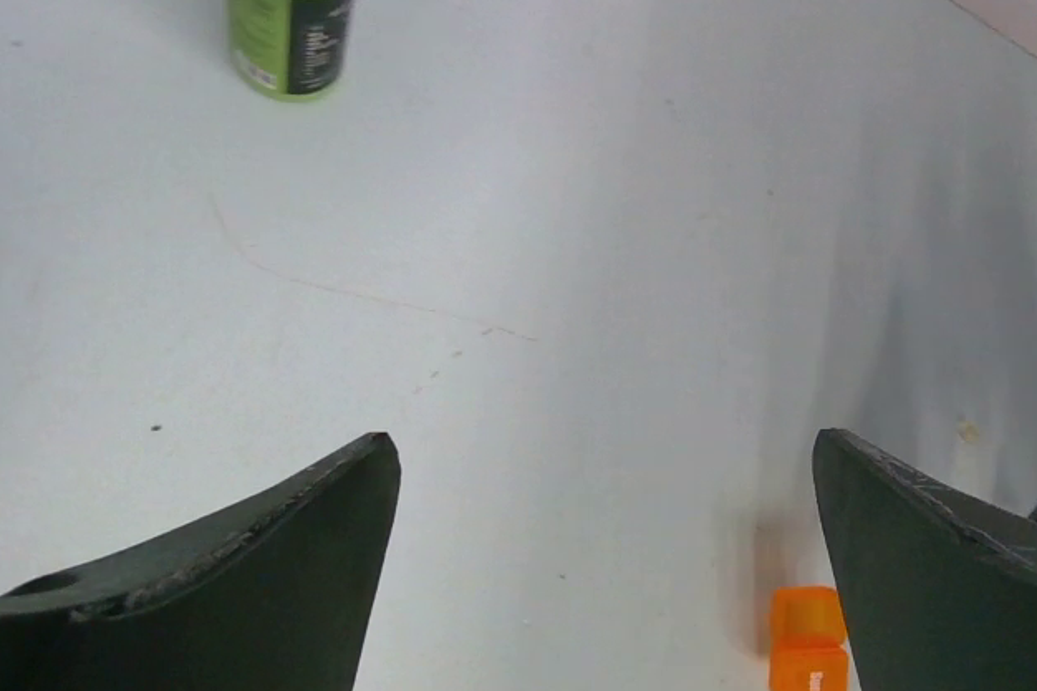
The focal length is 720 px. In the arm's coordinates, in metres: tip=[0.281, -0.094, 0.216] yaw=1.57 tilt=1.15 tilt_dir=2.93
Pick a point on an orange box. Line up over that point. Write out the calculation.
Orange box: at (810, 663)
Going straight down, the gripper lands at: (420, 497)
Gap right in the picture ≈ 0.200 m
Gap up in the picture ≈ -0.083 m
Picture right, in the arm's axes = (cos(yaw), sin(yaw)) = (cos(1.57), sin(1.57)) = (0.001, 1.000)
Picture up, in the arm's axes = (-sin(yaw), cos(yaw)) = (-1.000, 0.001)
Move = gap right · picture right + gap up · picture up = 0.200 · (0.001, 1.000) + (-0.083) · (-1.000, 0.001) = (0.083, 0.200) m
New position = tip + move = (0.281, -0.094) + (0.083, 0.200) = (0.364, 0.106) m
Distance to move = √(0.083² + 0.200²) = 0.217 m
Lined up already (within 0.02 m)? 0.217 ≥ 0.02, so no
